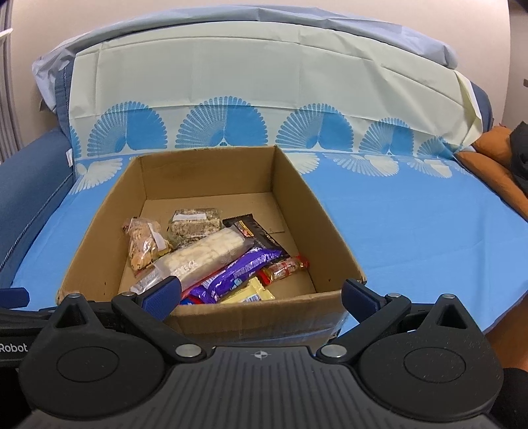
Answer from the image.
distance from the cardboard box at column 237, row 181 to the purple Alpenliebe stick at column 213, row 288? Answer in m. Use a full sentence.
Measured in 3D, the distance from the cardboard box at column 237, row 181 to the purple Alpenliebe stick at column 213, row 288 is 0.265 meters.
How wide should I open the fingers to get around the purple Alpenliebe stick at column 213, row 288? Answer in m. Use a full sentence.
A grasp on the purple Alpenliebe stick at column 213, row 288 requires a jaw opening of about 0.027 meters.
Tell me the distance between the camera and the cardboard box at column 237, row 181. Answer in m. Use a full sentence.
The camera is separated from the cardboard box at column 237, row 181 by 0.485 meters.
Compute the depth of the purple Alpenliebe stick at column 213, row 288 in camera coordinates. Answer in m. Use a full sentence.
The purple Alpenliebe stick at column 213, row 288 lies at roughly 0.271 meters from the camera.
